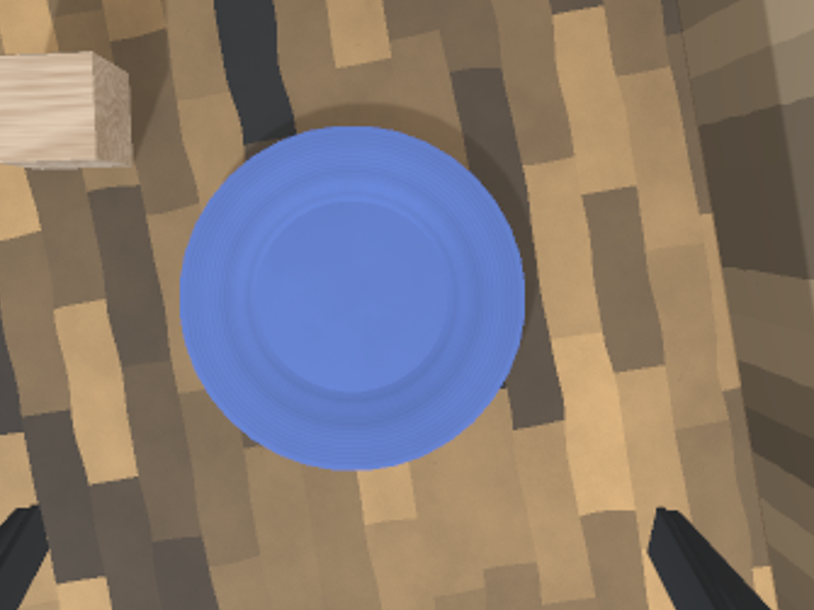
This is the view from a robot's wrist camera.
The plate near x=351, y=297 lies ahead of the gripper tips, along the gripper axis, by 26.0 centimeters.
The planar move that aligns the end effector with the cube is 15.0 centimeters to the left and 2.3 centimeters up.
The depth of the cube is 33.9 centimeters.
